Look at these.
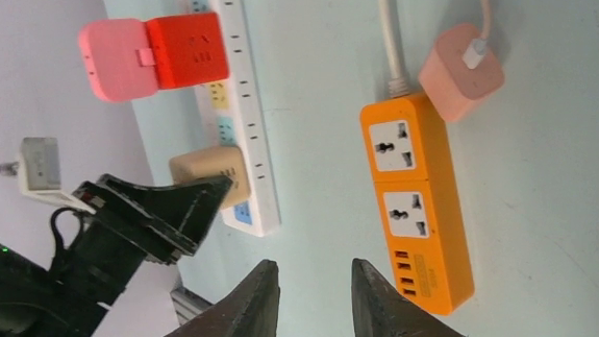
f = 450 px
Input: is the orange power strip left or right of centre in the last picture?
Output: right
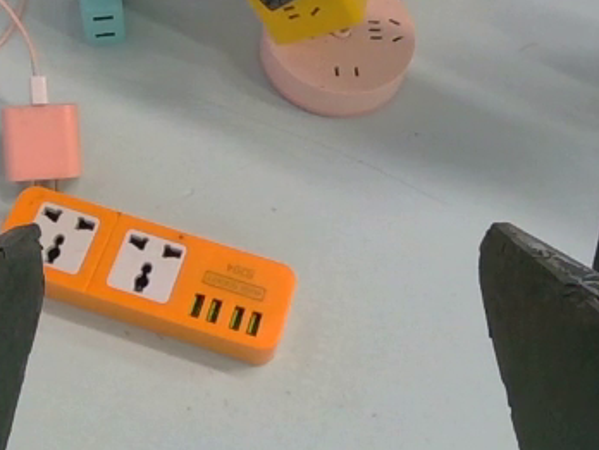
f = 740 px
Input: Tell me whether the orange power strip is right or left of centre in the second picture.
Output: left
